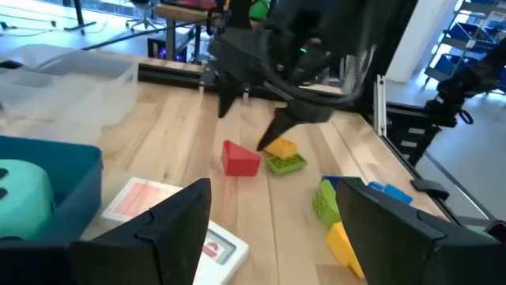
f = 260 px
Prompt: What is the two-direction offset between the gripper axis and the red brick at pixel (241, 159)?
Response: The sideways and vertical offset from the gripper's axis to the red brick at pixel (241, 159) is 1.2 inches to the left and 3.5 inches down.

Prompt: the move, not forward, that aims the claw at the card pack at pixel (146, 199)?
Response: 5.3 inches to the left and 4.1 inches down.

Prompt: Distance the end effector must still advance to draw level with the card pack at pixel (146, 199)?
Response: About 6.2 inches along the axis.

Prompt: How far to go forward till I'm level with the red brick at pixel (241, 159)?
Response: Still 9.5 inches.

